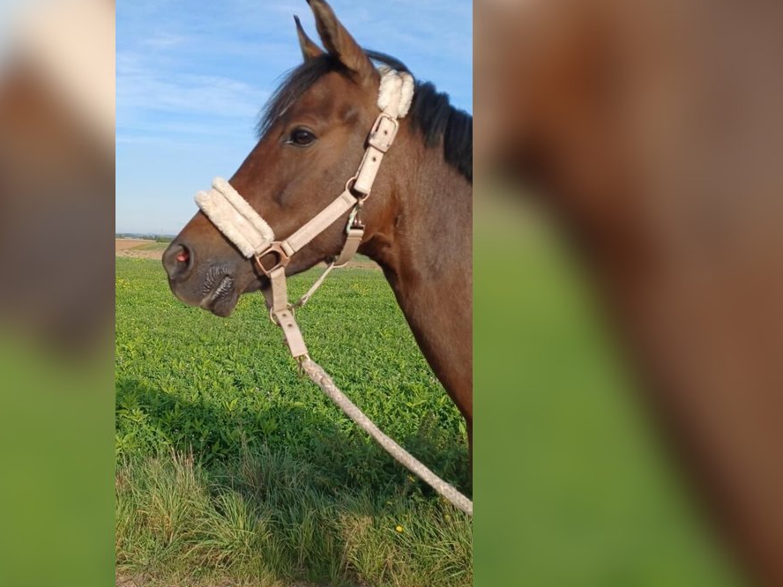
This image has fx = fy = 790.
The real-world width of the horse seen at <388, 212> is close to 0.62 m.
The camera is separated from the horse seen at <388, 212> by 1.49 m.
